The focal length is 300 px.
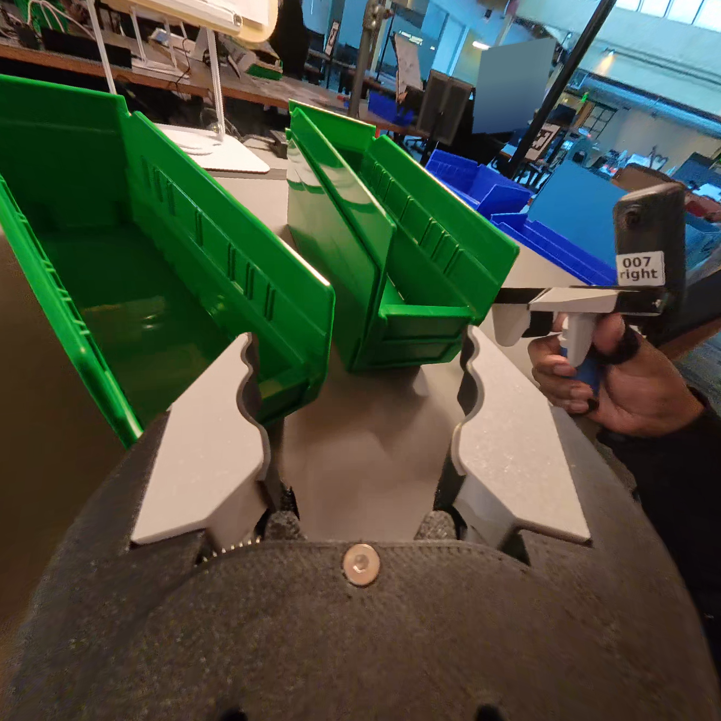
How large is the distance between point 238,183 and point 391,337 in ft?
1.294

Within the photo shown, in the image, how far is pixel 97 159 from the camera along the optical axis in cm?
25.4

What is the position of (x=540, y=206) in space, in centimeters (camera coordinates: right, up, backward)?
(50.9, 43.6, -85.7)

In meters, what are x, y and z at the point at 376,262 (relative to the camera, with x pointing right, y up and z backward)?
(0.010, 0.060, -0.185)

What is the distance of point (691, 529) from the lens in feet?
0.767

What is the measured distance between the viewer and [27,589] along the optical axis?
0.123m

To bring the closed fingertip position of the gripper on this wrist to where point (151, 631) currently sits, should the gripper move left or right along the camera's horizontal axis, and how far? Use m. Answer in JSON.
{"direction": "left", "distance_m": 0.030}

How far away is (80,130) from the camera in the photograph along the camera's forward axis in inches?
9.35

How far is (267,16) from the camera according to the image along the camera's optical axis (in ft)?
1.524

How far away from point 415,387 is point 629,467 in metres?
0.203

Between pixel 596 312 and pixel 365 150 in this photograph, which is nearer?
pixel 596 312

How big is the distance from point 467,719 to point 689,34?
22.880ft

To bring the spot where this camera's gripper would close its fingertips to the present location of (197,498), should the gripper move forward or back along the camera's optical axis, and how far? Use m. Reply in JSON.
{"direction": "back", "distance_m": 0.088}

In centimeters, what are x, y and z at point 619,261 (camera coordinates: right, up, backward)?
(24.0, 9.2, -28.0)

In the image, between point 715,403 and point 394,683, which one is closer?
point 394,683

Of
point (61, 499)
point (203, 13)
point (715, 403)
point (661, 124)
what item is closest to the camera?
point (61, 499)

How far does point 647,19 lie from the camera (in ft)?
12.997

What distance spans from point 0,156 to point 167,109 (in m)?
1.691

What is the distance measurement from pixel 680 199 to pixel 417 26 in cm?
663.4

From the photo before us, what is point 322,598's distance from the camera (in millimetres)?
47

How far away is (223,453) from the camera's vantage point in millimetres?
74

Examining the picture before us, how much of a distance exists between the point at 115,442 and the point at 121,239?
8.51 inches

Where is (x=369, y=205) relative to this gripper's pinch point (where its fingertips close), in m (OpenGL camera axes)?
(0.005, 0.078, -0.033)

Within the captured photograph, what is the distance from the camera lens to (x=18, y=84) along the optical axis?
0.671ft

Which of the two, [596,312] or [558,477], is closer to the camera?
[558,477]

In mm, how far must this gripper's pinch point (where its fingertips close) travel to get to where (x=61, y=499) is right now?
166

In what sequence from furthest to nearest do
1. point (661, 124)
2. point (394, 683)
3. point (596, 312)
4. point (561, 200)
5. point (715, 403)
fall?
point (661, 124)
point (715, 403)
point (561, 200)
point (596, 312)
point (394, 683)
